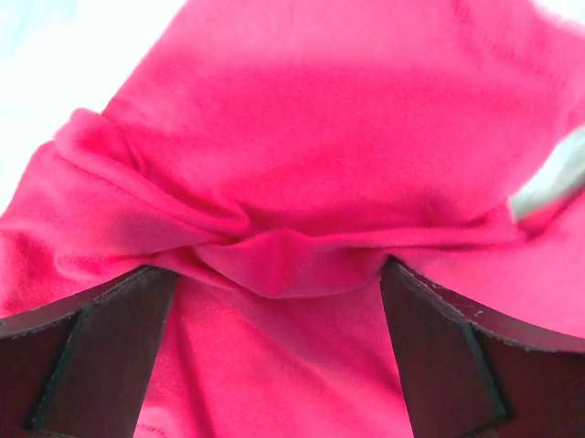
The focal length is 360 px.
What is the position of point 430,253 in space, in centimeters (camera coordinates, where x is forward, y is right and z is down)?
(14.5, 5.6, 1.3)

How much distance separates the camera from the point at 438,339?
0.297 ft

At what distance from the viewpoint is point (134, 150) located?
0.133 m

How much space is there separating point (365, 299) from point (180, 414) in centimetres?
9.2

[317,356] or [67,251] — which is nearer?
[67,251]

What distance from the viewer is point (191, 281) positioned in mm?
154

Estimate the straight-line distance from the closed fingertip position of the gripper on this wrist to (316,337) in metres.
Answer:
0.036

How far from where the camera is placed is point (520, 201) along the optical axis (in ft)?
0.515

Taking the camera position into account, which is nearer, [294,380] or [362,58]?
[362,58]

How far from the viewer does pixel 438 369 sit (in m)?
0.091

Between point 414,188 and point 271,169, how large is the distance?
0.055 metres

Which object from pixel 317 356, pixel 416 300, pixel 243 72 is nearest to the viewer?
pixel 416 300

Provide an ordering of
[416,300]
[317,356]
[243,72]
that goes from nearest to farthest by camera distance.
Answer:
[416,300]
[243,72]
[317,356]

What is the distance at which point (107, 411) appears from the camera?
9.6 cm

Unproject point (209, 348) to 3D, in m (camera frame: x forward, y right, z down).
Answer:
(0.156, -0.036, 0.055)

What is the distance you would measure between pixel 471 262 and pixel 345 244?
56 mm

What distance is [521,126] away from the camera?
13.4cm

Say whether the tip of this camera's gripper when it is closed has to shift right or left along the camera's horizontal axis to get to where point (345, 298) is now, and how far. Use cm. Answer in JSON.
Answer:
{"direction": "right", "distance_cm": 2.9}

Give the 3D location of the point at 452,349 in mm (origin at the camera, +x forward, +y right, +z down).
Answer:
(82, 38, 30)

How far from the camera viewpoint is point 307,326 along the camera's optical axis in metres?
0.154

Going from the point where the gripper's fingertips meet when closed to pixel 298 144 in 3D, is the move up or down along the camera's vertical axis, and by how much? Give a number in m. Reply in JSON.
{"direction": "up", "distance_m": 0.047}

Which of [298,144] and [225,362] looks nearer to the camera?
[298,144]

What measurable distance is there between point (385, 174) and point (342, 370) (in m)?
0.084

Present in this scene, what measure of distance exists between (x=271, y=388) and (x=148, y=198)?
95 mm

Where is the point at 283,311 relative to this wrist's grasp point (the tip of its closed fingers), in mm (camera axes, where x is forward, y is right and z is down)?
(3, 3, 21)

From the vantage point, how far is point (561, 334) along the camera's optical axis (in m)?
0.074

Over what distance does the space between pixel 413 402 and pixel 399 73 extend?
11.3 cm
